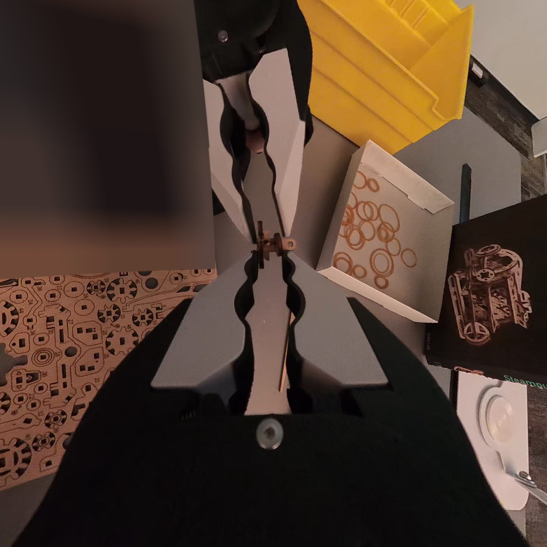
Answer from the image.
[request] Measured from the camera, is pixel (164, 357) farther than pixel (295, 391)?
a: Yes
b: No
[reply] b
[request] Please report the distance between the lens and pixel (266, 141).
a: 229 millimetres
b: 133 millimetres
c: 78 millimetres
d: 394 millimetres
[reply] b
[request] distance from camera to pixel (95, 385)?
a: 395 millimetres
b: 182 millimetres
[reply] b
